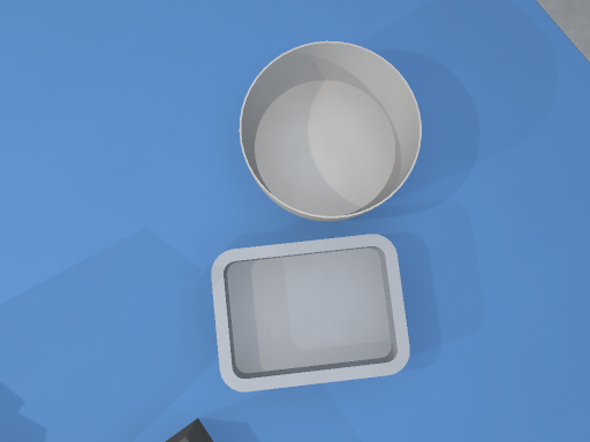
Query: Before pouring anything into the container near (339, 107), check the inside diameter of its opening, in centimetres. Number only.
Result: 12.6
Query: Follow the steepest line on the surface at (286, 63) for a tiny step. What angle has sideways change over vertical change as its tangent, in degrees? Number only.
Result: 2
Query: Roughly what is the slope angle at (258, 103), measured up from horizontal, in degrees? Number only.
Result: 83
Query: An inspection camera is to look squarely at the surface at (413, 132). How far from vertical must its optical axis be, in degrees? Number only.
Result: 87
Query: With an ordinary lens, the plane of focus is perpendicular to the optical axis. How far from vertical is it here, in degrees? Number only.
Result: 83
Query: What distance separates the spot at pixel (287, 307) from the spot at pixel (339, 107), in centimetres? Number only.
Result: 16.7
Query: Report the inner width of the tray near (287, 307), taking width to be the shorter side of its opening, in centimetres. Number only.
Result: 8.4
